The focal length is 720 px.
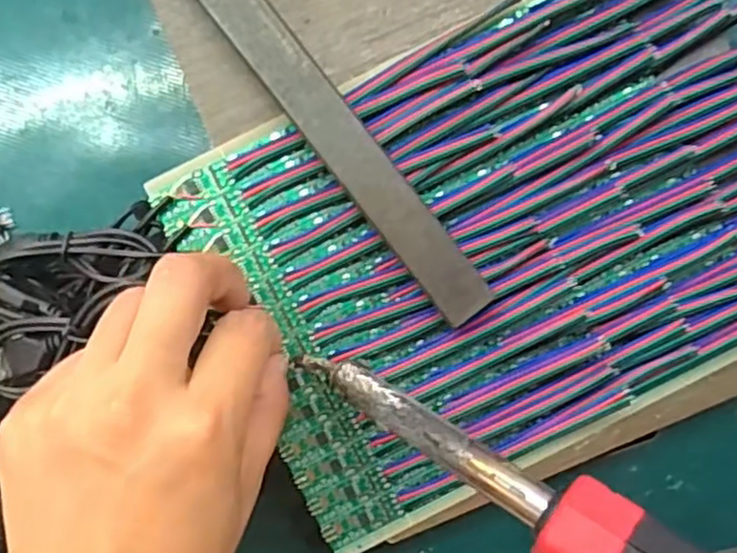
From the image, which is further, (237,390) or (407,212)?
(407,212)

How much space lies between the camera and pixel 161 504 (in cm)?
19.8

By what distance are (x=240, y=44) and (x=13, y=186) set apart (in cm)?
12.1

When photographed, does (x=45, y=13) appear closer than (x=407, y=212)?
No

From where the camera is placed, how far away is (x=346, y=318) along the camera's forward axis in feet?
0.921

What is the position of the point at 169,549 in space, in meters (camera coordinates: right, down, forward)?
(-0.058, 0.079, 0.202)

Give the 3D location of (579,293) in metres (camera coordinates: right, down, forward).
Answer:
(0.083, 0.007, 0.284)

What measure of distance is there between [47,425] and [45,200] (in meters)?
0.137

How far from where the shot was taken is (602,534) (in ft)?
0.677

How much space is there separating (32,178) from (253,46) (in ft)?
0.383

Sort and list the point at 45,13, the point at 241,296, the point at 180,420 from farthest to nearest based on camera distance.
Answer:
1. the point at 45,13
2. the point at 241,296
3. the point at 180,420

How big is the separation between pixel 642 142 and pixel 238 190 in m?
0.155

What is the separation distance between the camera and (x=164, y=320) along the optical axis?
215mm

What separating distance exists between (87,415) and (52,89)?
169mm

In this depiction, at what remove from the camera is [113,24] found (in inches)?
12.40

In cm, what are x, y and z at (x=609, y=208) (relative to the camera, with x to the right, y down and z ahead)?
(9.4, -2.6, 28.3)

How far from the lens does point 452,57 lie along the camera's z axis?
10.98 inches

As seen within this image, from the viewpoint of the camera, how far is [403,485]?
0.278 meters

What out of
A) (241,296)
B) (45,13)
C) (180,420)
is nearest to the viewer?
(180,420)

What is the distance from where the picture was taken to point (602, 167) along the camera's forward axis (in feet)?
0.912

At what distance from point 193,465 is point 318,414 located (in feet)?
0.273

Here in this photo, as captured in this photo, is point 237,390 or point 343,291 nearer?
point 237,390

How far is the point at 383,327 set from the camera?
281mm
